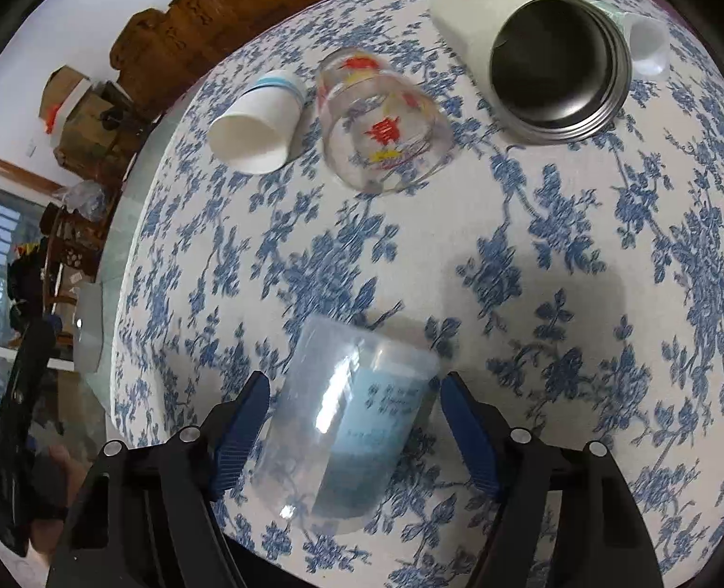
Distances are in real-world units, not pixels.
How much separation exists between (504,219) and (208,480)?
0.156m

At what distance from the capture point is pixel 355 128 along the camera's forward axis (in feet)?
0.555

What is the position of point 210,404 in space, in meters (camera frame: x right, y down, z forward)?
(-0.119, 0.086, 0.193)

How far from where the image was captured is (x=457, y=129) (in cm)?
15.3

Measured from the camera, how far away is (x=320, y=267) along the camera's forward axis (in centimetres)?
17.3

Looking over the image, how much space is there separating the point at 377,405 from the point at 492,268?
85 mm

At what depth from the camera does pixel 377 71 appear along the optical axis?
116 mm

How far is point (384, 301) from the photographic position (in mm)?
149

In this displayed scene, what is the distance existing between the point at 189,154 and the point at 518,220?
442 mm

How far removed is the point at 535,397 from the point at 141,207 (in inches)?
25.03

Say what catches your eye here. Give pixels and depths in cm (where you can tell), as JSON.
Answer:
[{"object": "blue-flowered tablecloth", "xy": [569, 278], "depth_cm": 10.9}, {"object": "cream steel-lined mug", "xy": [554, 62]}, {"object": "pale blue label", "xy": [352, 424], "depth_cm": 8.4}, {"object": "small white cup", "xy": [646, 43]}, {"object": "blue band", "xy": [281, 81]}]

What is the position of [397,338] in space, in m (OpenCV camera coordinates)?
(0.018, 0.022, 0.141)

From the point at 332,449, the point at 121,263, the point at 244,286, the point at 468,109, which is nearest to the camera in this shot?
the point at 332,449

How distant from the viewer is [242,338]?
0.623ft

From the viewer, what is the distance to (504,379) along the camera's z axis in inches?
4.47

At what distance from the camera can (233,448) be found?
0.066m

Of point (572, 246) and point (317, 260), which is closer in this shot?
point (572, 246)

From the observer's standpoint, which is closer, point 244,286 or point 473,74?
point 473,74
